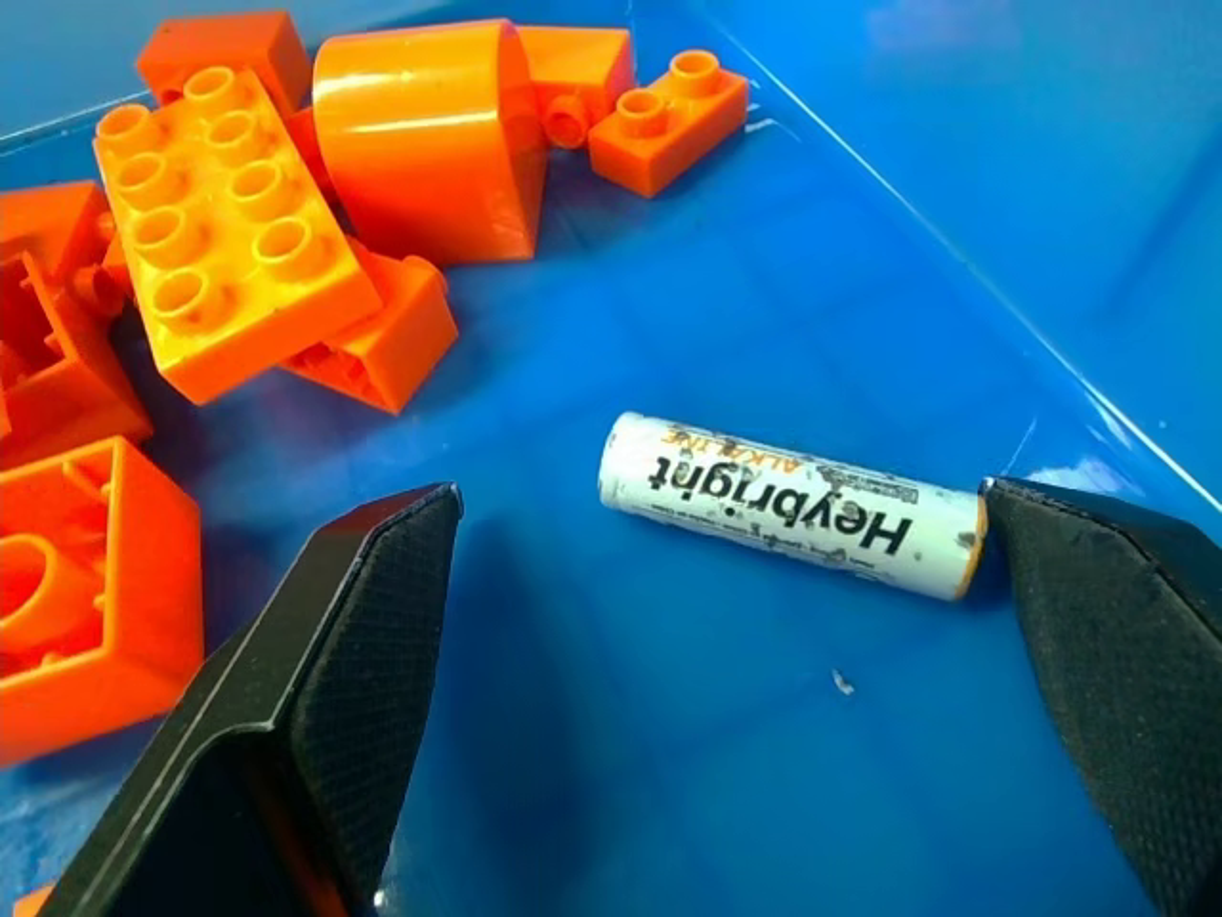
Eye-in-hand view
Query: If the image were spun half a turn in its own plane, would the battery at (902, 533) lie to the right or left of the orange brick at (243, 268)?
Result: left
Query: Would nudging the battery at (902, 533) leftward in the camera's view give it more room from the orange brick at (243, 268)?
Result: no
